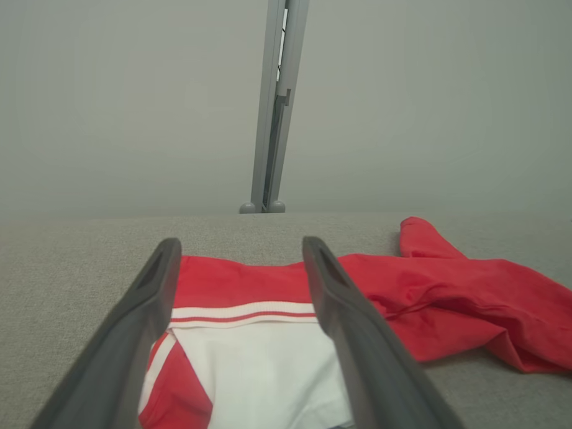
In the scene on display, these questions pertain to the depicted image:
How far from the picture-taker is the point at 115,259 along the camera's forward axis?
12.29 inches

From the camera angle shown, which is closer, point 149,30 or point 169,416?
point 169,416

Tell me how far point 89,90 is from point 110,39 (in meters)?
0.10

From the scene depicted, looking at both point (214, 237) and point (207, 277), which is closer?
point (207, 277)

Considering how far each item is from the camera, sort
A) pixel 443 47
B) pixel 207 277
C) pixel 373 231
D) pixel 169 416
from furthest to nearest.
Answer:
pixel 443 47, pixel 373 231, pixel 207 277, pixel 169 416

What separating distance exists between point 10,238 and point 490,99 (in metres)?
0.97

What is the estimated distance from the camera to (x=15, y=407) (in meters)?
0.17

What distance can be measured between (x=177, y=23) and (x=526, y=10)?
0.71m

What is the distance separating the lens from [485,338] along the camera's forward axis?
0.774ft

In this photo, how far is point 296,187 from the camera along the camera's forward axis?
0.78 meters

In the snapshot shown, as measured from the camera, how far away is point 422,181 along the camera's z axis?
33.26 inches

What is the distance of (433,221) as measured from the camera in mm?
506

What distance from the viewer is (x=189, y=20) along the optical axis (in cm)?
53.3

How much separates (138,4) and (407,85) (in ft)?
1.84

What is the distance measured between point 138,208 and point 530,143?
3.303 feet

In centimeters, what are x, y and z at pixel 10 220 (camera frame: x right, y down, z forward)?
(-62.6, 1.1, 61.1)

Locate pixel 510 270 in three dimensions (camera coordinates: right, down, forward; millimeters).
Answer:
(196, 49, 287)

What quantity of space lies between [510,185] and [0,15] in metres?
1.22

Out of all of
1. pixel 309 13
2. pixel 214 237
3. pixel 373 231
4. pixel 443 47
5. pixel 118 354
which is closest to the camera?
pixel 118 354

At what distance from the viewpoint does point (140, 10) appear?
503 millimetres

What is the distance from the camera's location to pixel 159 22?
0.52m

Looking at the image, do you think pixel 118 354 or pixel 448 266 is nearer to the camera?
pixel 118 354

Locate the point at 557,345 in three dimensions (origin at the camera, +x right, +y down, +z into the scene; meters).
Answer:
(0.213, 0.103, 0.254)
